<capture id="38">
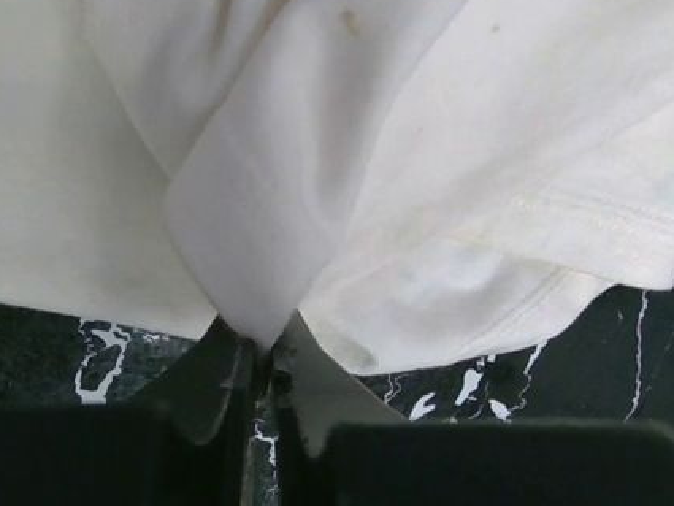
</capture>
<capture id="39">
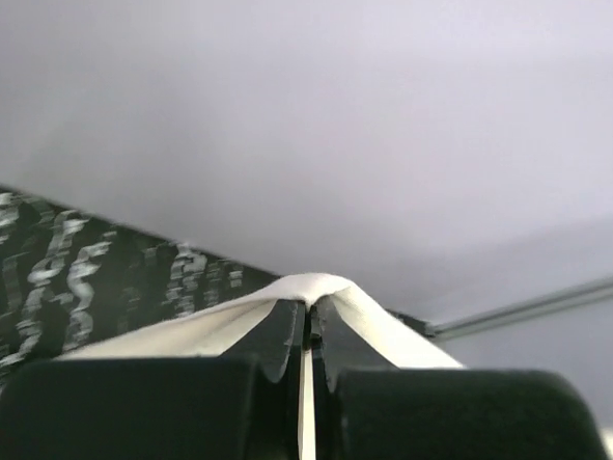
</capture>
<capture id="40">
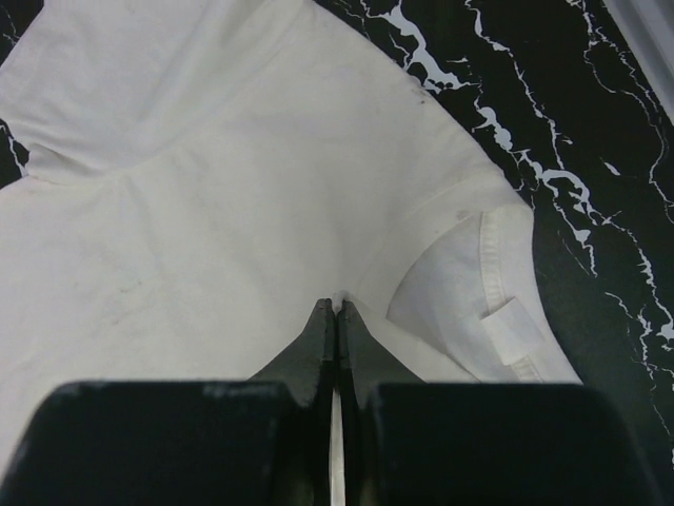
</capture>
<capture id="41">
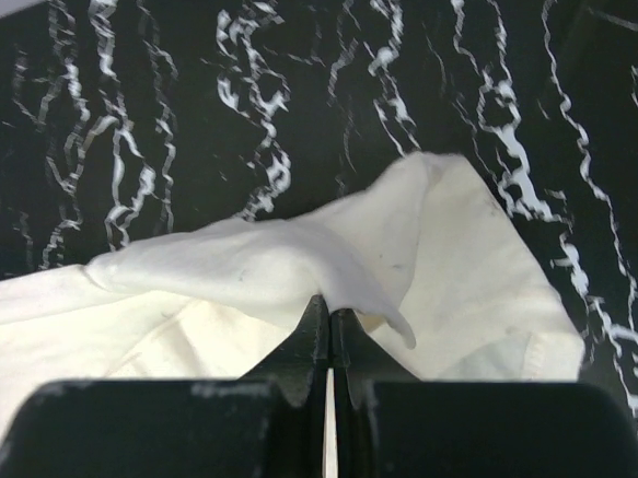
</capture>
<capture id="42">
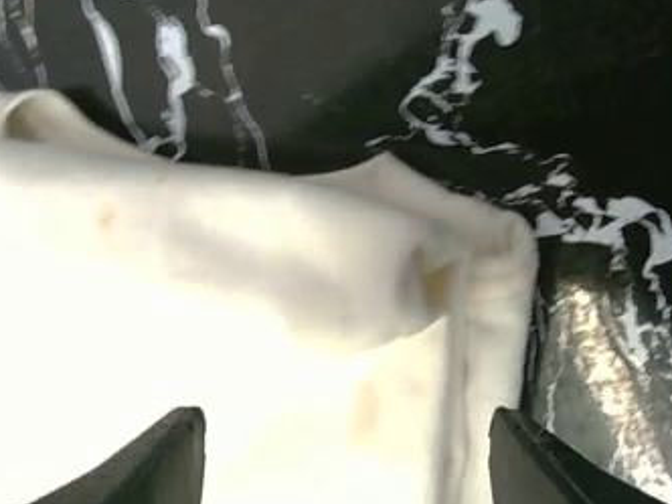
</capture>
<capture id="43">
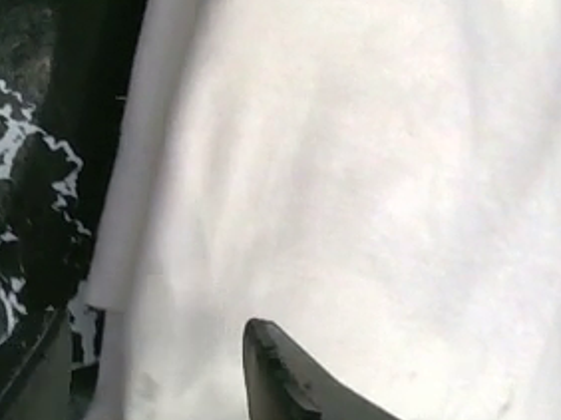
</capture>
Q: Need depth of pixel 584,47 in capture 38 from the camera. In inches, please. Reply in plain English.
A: The photo places pixel 584,47 in capture 38 at a depth of 5.9 inches.
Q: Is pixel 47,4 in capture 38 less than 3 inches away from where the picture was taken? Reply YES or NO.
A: NO.
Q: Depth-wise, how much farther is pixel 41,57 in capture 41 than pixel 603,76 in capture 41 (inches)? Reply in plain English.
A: Pixel 41,57 in capture 41 is more remote from the camera than pixel 603,76 in capture 41 by 4.9 inches.
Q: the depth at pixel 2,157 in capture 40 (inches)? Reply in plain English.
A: The estimated depth of pixel 2,157 in capture 40 from the camera is 11.8 inches.
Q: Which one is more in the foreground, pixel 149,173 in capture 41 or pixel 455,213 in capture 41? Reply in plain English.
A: Of pixel 149,173 in capture 41 and pixel 455,213 in capture 41, the shallower in depth is pixel 455,213 in capture 41.
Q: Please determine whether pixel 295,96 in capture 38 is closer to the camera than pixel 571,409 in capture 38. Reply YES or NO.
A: YES.
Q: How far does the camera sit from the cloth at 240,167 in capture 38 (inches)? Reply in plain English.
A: The cloth at 240,167 in capture 38 lies at roughly 4.3 inches from the camera.
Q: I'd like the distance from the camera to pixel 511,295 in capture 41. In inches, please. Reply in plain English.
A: As far as I can tell, pixel 511,295 in capture 41 is 9.3 inches from the camera.
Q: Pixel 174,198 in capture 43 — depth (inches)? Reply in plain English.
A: As far as I can tell, pixel 174,198 in capture 43 is 6.5 inches from the camera.
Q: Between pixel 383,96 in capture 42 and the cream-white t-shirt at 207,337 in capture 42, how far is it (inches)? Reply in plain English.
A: The distance from the cream-white t-shirt at 207,337 in capture 42 to pixel 383,96 in capture 42 is 3.0 inches.
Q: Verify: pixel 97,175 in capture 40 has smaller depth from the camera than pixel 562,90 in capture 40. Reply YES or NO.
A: NO.
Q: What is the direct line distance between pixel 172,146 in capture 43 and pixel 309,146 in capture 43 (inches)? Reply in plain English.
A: From pixel 172,146 in capture 43 to pixel 309,146 in capture 43 it is 1.5 inches.
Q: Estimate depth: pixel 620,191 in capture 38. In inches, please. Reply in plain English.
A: The camera sees pixel 620,191 in capture 38 at a depth of 6.9 inches.
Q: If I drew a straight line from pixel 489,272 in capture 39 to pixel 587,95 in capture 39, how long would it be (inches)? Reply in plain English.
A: A string stretched from pixel 489,272 in capture 39 to pixel 587,95 in capture 39 would measure 15.6 inches.
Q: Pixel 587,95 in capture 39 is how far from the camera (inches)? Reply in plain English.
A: Pixel 587,95 in capture 39 has a depth from the camera of 14.3 inches.
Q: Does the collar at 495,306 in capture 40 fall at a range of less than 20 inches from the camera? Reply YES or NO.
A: YES.
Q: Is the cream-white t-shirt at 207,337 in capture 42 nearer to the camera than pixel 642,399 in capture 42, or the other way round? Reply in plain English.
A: Measured from the camera, the closer of pixel 642,399 in capture 42 and the cream-white t-shirt at 207,337 in capture 42 is pixel 642,399 in capture 42.
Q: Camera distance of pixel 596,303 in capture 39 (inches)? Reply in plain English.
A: The photo places pixel 596,303 in capture 39 at a depth of 28.8 inches.
